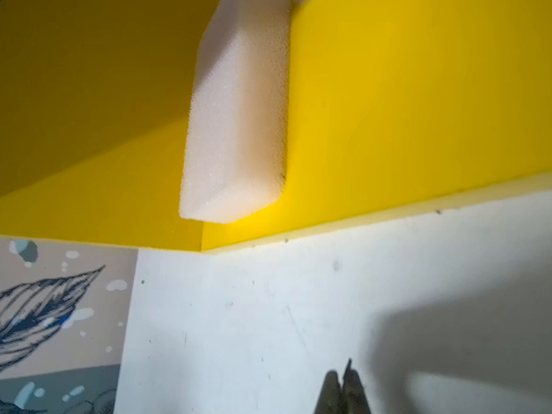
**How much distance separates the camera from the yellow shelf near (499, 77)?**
Roughly 6.5 centimeters

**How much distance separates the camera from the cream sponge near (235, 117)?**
Roughly 14.1 centimeters

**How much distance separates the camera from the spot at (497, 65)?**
Roughly 6.5 centimeters

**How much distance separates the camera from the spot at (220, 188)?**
Roughly 14.5 centimeters

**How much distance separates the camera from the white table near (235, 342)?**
Roughly 19.1 centimeters

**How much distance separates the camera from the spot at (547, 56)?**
Roughly 5.6 centimeters

